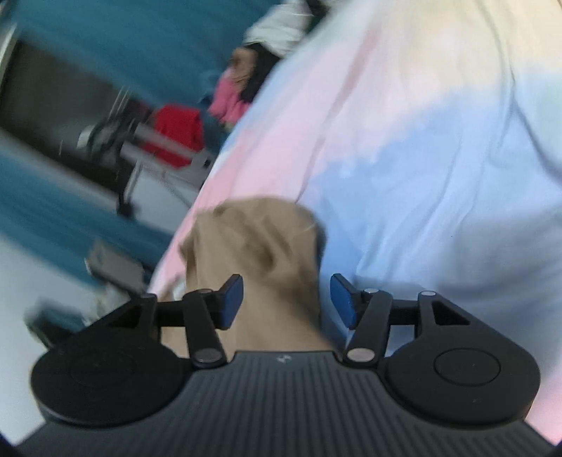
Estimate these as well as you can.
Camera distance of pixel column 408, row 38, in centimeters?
22.6 cm.
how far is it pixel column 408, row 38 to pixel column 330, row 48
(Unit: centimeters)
13.5 cm.
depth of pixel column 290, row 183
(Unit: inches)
11.2 in.
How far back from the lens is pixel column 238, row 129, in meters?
0.468 m.
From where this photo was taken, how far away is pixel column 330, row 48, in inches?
12.9 in.
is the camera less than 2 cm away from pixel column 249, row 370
No.
